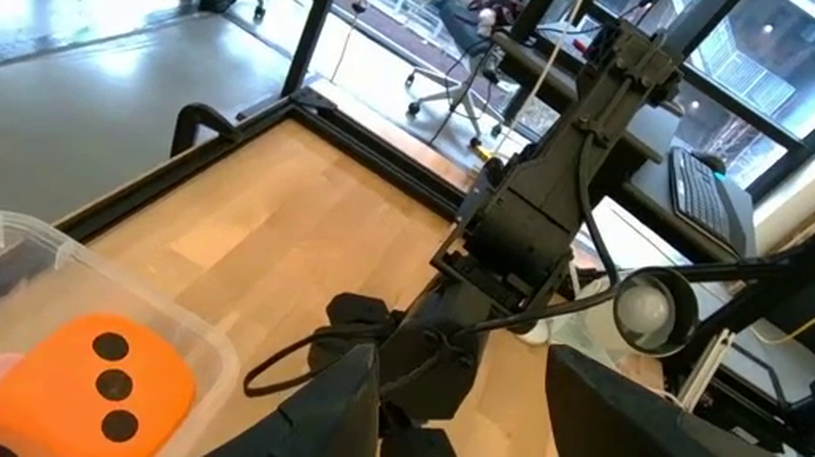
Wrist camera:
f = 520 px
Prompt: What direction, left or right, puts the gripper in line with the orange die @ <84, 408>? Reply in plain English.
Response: To bring the tool in line with the orange die @ <84, 408>, nudge it left.

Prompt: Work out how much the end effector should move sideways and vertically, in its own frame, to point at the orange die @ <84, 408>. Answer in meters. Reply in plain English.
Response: The in-plane displacement from the gripper axis to the orange die @ <84, 408> amounts to 0.168 m left and 0.088 m down.

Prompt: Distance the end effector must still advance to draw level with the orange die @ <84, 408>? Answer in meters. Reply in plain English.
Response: The gripper's remaining advance to be level with the orange die @ <84, 408> is 0.114 m.

